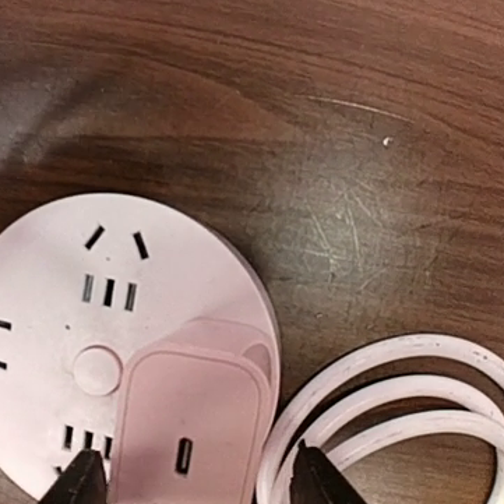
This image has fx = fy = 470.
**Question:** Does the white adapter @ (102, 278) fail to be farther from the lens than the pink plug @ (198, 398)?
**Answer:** no

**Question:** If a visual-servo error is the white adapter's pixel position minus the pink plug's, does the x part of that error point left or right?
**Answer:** left

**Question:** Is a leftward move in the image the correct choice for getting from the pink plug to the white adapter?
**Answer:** yes

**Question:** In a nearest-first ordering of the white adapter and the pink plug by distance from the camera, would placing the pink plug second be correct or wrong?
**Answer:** wrong

